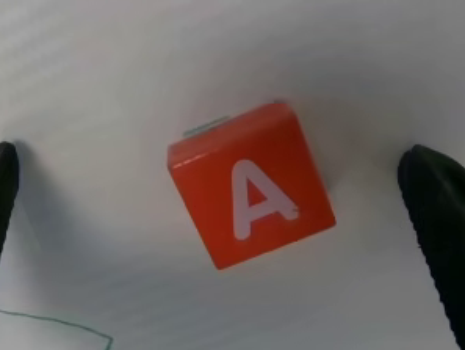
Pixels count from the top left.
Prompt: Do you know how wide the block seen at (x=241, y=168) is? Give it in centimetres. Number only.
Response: 2.9

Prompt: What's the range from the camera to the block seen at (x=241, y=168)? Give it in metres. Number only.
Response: 0.109

